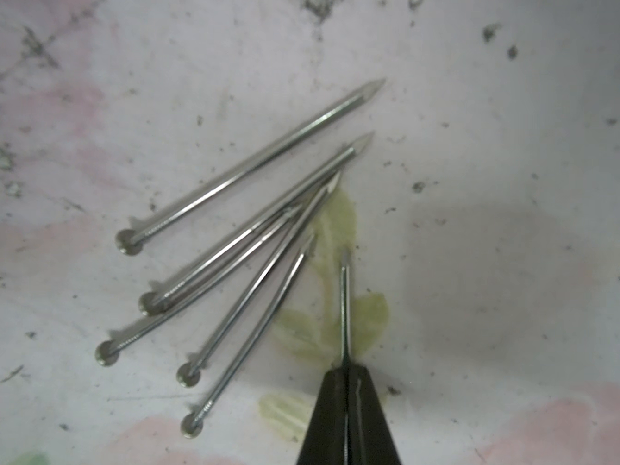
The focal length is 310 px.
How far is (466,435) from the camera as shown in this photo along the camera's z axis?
10.2 cm

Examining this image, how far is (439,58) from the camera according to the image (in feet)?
0.210

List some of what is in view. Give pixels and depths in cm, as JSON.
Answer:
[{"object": "single nail", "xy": [345, 307], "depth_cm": 9.0}]

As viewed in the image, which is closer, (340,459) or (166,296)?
(340,459)

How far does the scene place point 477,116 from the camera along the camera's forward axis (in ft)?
0.220

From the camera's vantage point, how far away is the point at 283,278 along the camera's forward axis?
0.294 feet

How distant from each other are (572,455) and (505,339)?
0.169ft

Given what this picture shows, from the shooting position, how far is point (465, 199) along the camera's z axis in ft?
0.244

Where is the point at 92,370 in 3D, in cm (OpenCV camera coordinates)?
(-6.9, 4.0, 11.1)

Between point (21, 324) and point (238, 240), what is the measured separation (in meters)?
0.076

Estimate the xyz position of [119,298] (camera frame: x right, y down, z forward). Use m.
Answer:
(-0.055, 0.017, 0.099)

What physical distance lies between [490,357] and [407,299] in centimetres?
3.1

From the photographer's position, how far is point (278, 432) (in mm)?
112

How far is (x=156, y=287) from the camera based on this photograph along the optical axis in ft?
0.316

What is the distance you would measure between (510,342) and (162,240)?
10.3cm

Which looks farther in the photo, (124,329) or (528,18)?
(124,329)

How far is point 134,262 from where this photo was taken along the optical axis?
0.309ft
